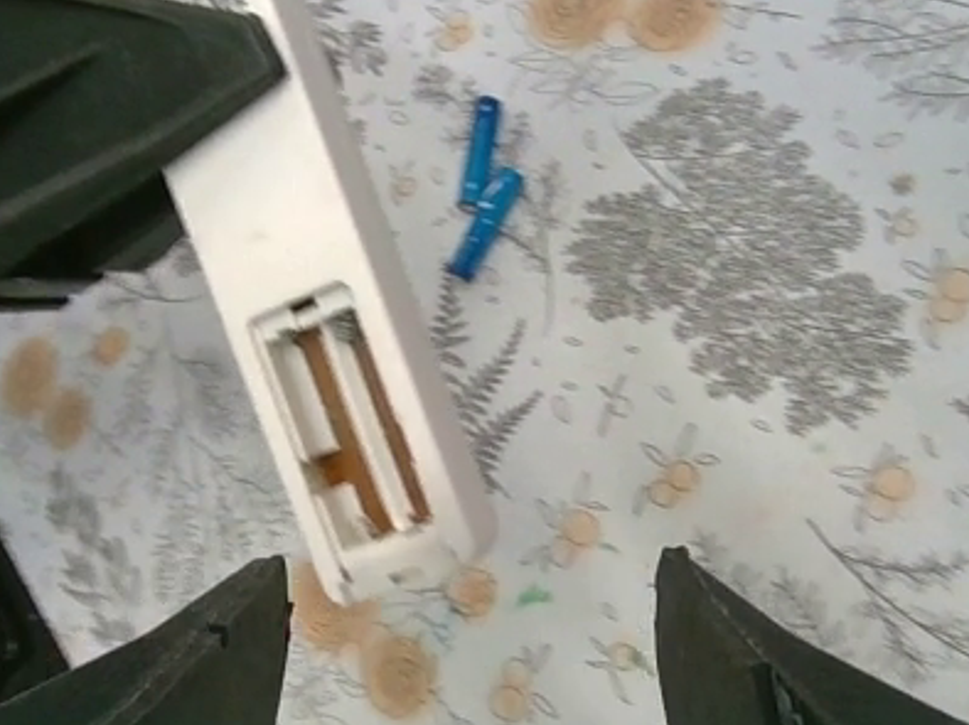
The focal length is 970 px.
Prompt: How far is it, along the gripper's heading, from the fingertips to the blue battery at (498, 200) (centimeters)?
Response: 21.1 cm.

